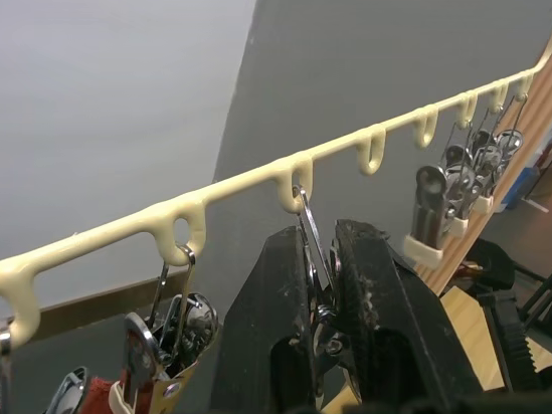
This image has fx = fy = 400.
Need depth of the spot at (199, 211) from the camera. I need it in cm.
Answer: I'd say 9.1 cm.
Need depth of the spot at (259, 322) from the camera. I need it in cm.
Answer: I'd say 6.7 cm.
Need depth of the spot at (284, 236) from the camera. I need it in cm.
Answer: I'd say 9.3 cm.
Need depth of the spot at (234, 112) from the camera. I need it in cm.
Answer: I'd say 94.8 cm.
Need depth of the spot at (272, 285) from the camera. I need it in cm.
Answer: I'd say 7.4 cm.
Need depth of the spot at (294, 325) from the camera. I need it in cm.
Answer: I'd say 6.5 cm.
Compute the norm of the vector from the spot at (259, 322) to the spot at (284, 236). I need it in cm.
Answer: Just about 2.9 cm.
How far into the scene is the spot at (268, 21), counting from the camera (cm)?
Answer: I'd say 84.7 cm.
